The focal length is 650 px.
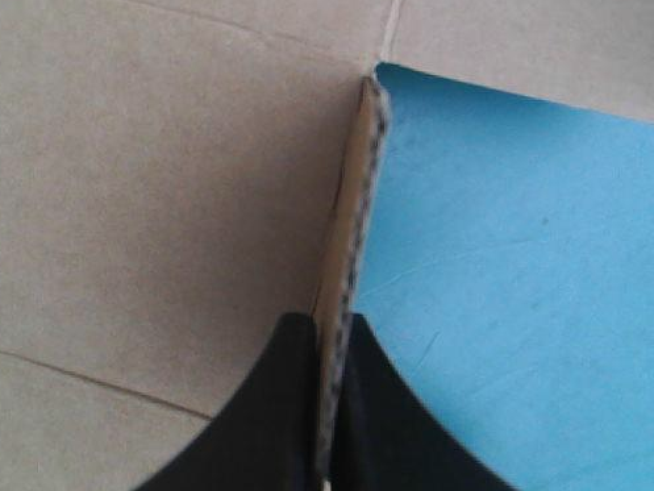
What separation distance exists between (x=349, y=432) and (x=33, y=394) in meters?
0.16

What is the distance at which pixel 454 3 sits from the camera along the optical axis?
200mm

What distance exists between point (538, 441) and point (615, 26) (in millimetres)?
141

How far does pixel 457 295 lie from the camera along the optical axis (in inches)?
8.71

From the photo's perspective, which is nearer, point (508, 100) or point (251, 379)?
point (251, 379)

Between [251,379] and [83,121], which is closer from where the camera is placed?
[251,379]

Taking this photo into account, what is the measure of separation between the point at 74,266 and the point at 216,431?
0.14 m

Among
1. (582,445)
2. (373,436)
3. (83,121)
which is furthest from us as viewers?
(582,445)

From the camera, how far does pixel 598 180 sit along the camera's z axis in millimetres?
216

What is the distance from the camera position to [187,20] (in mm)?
196

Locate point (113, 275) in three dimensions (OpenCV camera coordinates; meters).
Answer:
(-0.069, 0.010, 0.210)

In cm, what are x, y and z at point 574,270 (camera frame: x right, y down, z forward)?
(8.3, 0.8, 22.2)

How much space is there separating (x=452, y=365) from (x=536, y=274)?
4.2cm

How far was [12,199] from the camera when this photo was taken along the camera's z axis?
7.97 inches

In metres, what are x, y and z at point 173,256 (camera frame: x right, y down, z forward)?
(-0.050, 0.003, 0.210)

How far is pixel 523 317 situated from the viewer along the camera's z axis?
0.737ft

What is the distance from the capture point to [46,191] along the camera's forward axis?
20.3 cm

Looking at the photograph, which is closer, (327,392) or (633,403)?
(327,392)

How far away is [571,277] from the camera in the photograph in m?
0.22

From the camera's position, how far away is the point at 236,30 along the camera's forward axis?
0.20 meters

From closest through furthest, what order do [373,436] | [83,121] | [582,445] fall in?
[373,436] → [83,121] → [582,445]

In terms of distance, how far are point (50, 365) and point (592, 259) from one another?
0.596 feet
